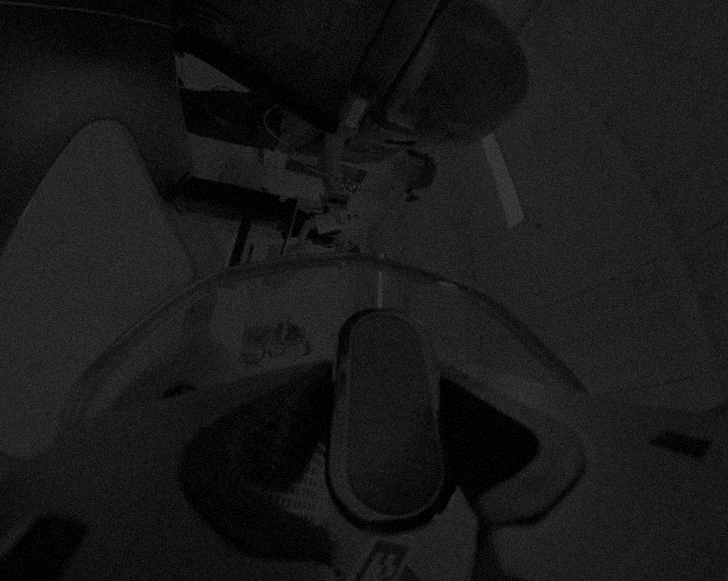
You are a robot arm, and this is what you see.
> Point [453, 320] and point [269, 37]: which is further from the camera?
That would be point [453, 320].
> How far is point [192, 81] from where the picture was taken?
The depth is 4 feet.
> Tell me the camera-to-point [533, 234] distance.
Roughly 7 feet from the viewpoint.
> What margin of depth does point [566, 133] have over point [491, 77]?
Roughly 5 feet.
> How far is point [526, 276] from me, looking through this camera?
The camera is 7 feet from point [526, 276].
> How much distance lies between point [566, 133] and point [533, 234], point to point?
The distance is about 3 feet.
